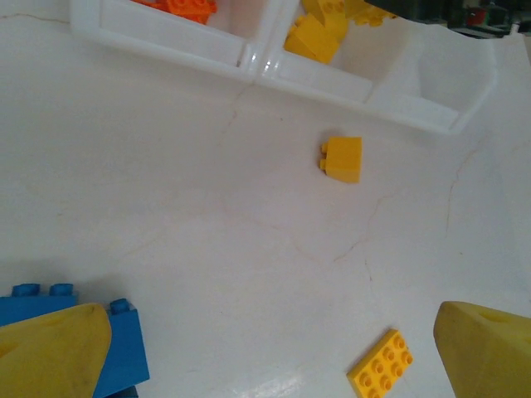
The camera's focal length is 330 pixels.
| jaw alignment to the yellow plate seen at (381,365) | 9.5 centimeters to the right / 17.2 centimeters down |
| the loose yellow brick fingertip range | 20.9 centimeters |
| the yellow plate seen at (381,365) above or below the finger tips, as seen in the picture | below |
